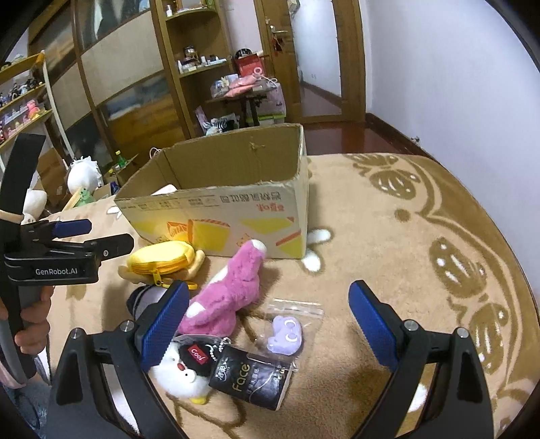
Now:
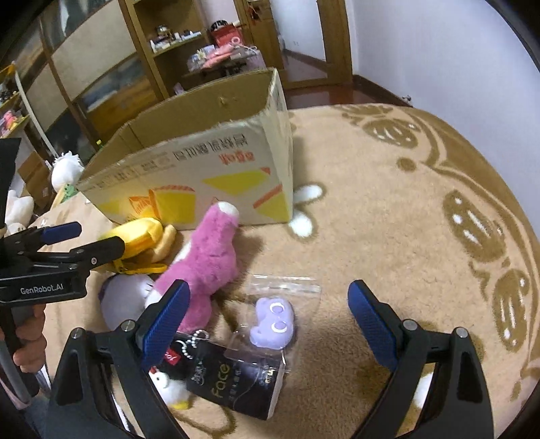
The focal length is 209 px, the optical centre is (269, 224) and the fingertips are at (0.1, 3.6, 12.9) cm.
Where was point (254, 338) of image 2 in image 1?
[271, 345]
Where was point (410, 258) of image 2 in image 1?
[396, 293]
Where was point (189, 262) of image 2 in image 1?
[226, 284]
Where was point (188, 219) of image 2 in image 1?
[217, 247]
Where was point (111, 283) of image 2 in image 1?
[147, 293]
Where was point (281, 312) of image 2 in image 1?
[293, 326]
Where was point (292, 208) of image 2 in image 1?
[305, 247]
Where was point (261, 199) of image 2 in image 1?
[283, 239]
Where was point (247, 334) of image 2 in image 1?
[264, 342]
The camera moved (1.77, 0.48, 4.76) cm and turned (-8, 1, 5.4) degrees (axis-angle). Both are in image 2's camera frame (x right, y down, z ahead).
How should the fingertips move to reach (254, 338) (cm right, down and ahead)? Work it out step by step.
In image 1: (271, 345)
Lens distortion: too large to triangulate
Estimated depth: about 12.6 cm
Right of the camera: about -1.0 cm
Down from the camera: about 7.7 cm
Offset = (right, down, depth) - fingertips = (-1.0, 7.7, 12.6) - (0.1, 3.6, 12.9) = (-1.1, 4.1, -0.3) cm
Would closing now pinch that exact spot? no
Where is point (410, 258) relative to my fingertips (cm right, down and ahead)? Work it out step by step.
In image 1: (396, 293)
Lens distortion: too large to triangulate
Estimated depth: about 14.6 cm
Right of the camera: about 12.0 cm
Down from the camera: about 2.9 cm
Offset = (right, down, depth) - fingertips = (12.0, 2.9, 14.6) - (0.1, 3.6, 12.9) = (11.9, -0.7, 1.7) cm
Would closing now pinch that exact spot? no
